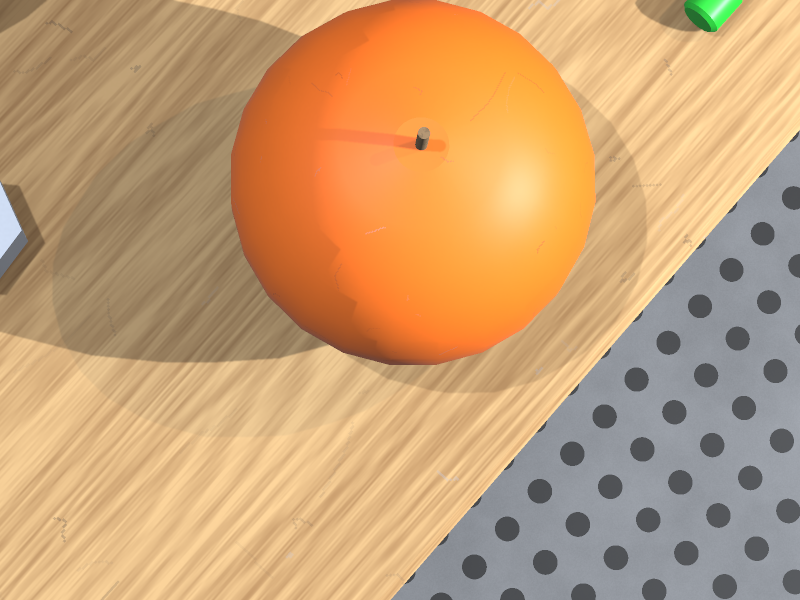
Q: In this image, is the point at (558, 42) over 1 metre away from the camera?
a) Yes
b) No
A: b)
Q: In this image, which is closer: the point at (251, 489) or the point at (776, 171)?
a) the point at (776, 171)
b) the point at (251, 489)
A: b)
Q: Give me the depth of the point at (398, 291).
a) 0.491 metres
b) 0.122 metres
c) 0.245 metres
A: a)
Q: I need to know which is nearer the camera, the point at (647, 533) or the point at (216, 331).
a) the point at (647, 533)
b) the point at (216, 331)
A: b)
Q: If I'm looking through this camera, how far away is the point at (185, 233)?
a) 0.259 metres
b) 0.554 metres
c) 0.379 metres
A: b)
